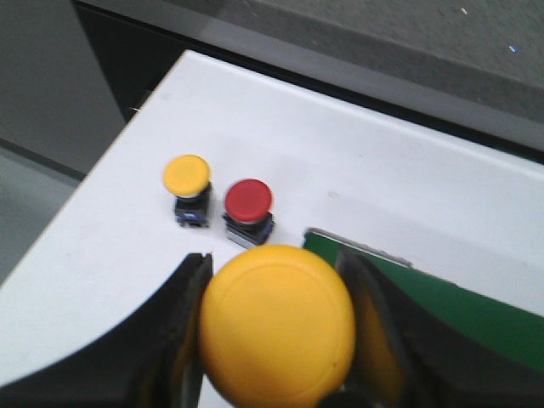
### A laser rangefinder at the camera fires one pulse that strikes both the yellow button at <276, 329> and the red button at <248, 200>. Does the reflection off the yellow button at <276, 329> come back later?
No

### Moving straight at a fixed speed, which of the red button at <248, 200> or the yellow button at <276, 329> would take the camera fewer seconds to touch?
The yellow button

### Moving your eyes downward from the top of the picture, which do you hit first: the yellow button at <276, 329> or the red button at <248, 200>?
The red button

